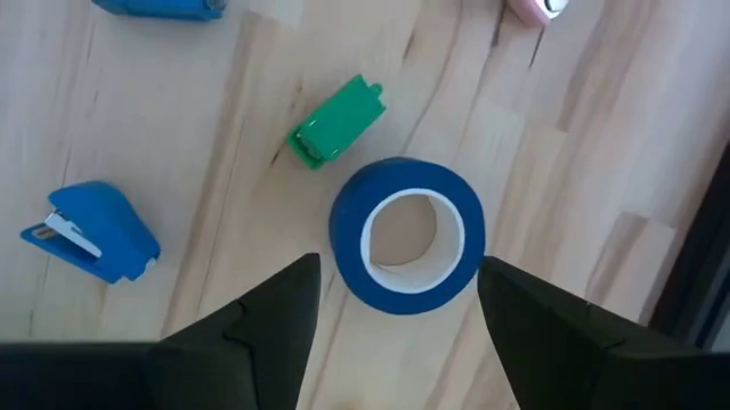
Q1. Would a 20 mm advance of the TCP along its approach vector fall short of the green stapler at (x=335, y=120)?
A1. yes

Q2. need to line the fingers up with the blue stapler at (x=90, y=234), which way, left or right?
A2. left

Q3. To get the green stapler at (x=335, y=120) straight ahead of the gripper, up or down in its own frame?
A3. up

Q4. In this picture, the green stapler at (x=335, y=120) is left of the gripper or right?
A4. left

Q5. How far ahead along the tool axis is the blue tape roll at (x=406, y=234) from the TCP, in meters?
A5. about 0.054 m

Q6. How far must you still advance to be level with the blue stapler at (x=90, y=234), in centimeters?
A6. about 1.8 cm

